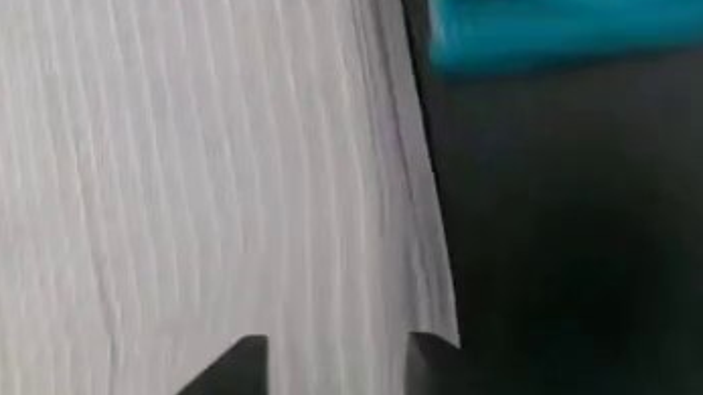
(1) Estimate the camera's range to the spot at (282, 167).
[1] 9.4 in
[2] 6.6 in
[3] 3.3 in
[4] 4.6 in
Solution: [2] 6.6 in
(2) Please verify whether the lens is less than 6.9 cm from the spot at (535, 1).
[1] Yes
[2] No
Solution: [2] No
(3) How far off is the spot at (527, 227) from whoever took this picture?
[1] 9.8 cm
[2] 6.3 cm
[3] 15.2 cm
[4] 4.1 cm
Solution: [3] 15.2 cm
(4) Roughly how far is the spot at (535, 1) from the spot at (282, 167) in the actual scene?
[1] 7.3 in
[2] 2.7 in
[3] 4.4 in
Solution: [2] 2.7 in
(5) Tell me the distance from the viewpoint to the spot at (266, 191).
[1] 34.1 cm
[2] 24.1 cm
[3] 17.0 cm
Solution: [3] 17.0 cm
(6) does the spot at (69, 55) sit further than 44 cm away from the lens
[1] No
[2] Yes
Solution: [1] No
